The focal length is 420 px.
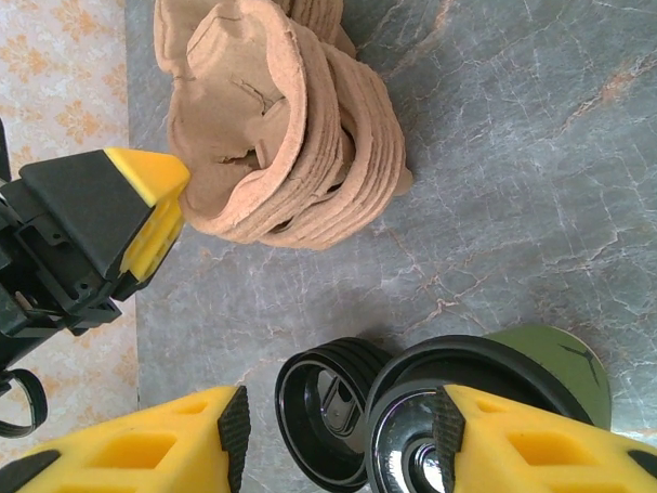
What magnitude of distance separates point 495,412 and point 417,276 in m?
0.210

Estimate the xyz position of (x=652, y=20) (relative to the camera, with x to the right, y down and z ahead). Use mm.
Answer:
(152, -106, 193)

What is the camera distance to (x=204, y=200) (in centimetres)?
23.2

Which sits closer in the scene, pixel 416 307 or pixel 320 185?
pixel 320 185

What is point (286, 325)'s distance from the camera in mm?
370

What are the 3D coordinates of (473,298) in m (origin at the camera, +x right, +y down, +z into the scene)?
(0.089, 0.032, 0.257)

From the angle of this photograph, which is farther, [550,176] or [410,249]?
[410,249]

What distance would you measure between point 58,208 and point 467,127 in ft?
0.724

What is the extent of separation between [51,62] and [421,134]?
21.60 inches

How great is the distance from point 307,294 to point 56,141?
1.478 ft

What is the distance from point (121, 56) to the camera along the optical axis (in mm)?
633

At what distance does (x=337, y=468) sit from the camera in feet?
0.906

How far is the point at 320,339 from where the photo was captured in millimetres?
344

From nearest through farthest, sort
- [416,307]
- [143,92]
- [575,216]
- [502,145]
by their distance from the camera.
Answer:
[575,216]
[502,145]
[416,307]
[143,92]

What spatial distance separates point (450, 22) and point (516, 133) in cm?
8.5

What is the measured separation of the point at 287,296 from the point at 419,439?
9.14 inches

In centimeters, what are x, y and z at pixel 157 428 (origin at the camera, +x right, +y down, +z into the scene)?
(-2.8, 3.0, 7.1)

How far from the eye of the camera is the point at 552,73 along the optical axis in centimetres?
22.2

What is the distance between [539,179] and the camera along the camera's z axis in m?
0.229

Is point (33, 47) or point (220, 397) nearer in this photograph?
point (220, 397)

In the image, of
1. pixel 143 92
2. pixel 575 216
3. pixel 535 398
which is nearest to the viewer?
pixel 535 398

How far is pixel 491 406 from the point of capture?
7.8 cm

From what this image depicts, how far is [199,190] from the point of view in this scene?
23.4 cm
